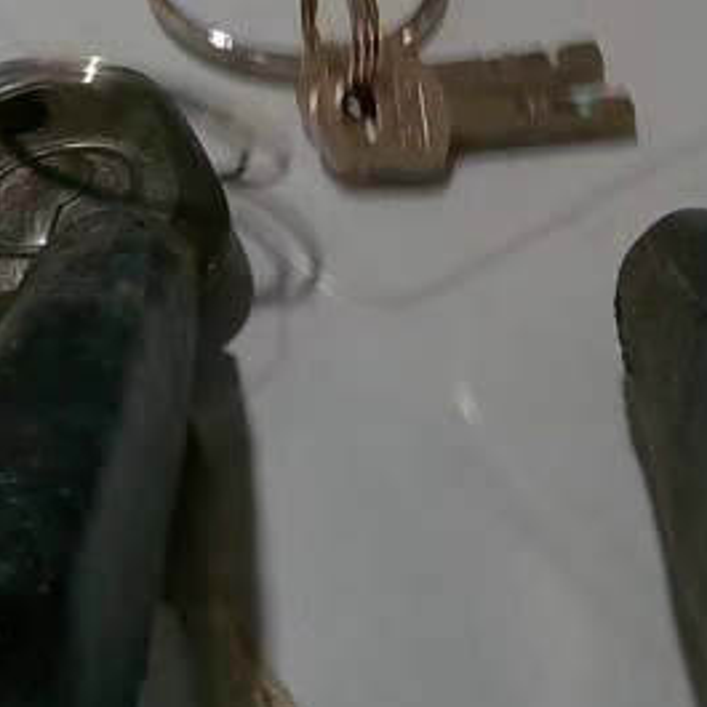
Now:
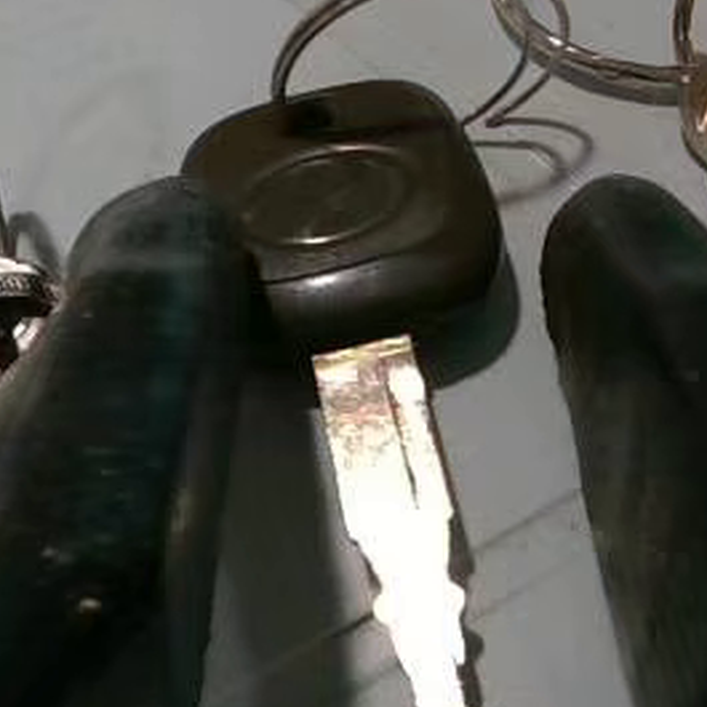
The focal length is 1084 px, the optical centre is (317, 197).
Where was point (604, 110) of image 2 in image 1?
[238, 93]
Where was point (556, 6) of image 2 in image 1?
out of view
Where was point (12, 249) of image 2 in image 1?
out of view
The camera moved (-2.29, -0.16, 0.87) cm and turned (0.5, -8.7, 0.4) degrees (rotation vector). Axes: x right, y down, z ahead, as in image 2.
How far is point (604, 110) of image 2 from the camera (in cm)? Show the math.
Match in image 1: (238, 93)
Lens distortion: small
Without the rotation = (238, 93) rotated by (-0.5, 8.7, -0.4) degrees = (402, 102)
Disparity in x = 402 - 604 = -202 px
Pixels from centre = 402 - 317 = 85 px
Depth = (focal length * move right - pixels from centre * move ahead) / disparity = (1084 * (-2.29) - 85 * 0.87) / (-202) = (-2482.36 - 73.95) / (-202) = -2556.31 / (-202) = 12.7 cm
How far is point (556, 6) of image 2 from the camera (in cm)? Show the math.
Match in image 1: out of view, so can't triangulate
Depth: about 13.6 cm
